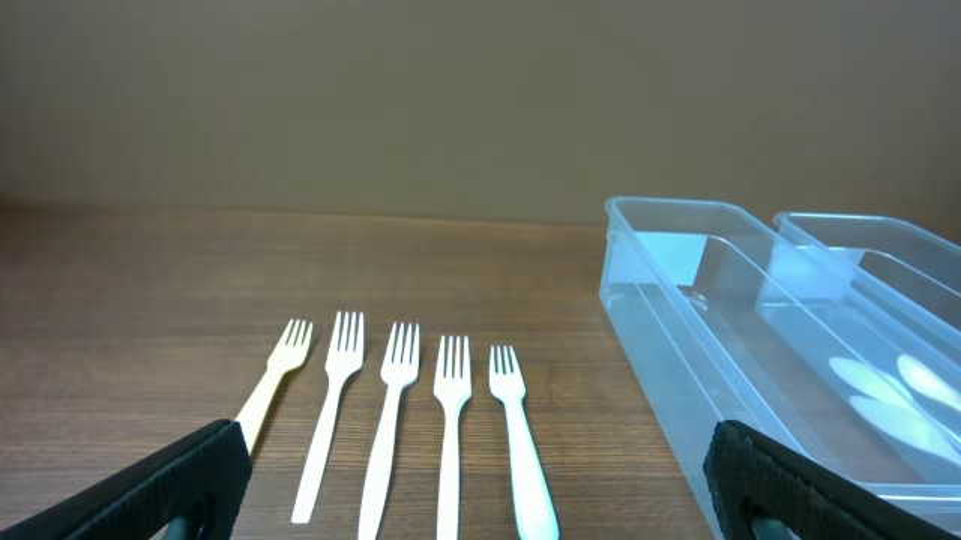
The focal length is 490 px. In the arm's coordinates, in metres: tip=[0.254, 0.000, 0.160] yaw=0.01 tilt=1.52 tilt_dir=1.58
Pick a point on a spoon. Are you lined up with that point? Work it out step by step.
Spoon: pixel (895, 419)
Spot straight below the gripper: below the image
Error right in the image ≈ 0.312 m
Error up in the image ≈ 0.187 m
Image right, in the arm's axes = (cos(yaw), sin(yaw)) = (cos(0.01), sin(0.01)) = (1.000, 0.010)
Image up, in the arm's axes = (-sin(yaw), cos(yaw)) = (-0.010, 1.000)
Move = error right × image right + error up × image up = 0.312 × (1.000, 0.010) + 0.187 × (-0.010, 1.000) = (0.310, 0.190) m
New position = tip + move = (0.254, 0.000) + (0.310, 0.190) = (0.564, 0.190) m
Length of the move = √(0.310² + 0.190²) = 0.364 m
Lined up (within 0.02 m)? 0.364 ≥ 0.02, so no
